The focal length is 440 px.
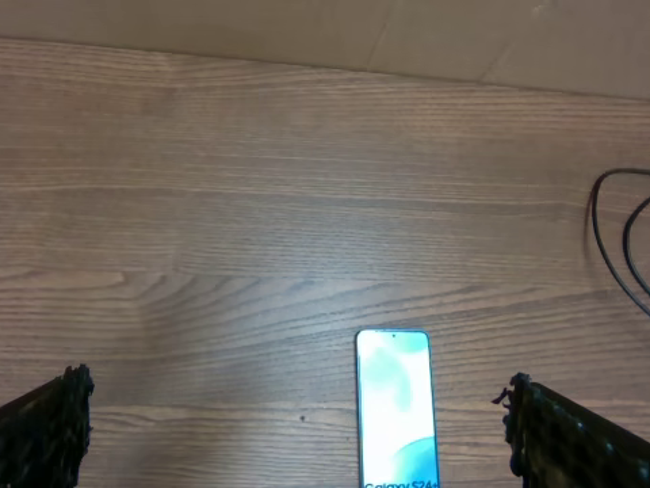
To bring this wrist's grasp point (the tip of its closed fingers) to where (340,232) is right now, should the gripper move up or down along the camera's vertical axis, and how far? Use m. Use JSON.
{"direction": "up", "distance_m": 0.046}

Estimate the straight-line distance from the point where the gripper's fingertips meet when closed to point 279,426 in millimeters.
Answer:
346

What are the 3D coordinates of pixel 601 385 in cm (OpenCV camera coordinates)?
(29.7, 15.2, 48.4)

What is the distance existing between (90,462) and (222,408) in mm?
121

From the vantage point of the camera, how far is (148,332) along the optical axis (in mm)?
409

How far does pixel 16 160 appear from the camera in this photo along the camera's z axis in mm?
427

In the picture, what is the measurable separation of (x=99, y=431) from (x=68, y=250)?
0.565 feet

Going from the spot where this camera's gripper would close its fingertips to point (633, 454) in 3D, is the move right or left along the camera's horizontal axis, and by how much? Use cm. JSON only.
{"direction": "right", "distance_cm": 5.1}

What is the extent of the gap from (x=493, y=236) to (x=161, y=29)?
0.429 m

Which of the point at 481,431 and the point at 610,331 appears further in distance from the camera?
the point at 610,331

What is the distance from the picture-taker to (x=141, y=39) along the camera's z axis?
0.473 metres

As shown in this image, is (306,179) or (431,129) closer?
(306,179)

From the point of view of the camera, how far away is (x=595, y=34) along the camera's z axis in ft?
1.605

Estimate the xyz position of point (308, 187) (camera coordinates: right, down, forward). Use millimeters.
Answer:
(-19, -61, 479)

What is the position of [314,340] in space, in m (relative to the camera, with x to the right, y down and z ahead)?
(-0.011, 0.096, 0.438)

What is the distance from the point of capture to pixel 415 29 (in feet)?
1.561

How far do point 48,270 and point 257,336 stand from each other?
21.1cm

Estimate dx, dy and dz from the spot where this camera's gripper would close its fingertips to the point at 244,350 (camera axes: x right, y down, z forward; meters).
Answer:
(-0.073, 0.069, 0.327)

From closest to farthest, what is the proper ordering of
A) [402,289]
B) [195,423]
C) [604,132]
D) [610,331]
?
[195,423]
[402,289]
[610,331]
[604,132]

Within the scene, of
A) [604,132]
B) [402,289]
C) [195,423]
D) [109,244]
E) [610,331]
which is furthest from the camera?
[604,132]

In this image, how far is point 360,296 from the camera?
0.459m

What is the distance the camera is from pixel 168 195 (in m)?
0.448

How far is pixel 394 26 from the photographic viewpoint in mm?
471

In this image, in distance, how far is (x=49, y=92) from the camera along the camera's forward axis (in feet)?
1.482

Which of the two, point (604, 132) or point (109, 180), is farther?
point (604, 132)

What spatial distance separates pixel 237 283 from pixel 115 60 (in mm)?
287

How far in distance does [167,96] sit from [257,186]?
144 millimetres
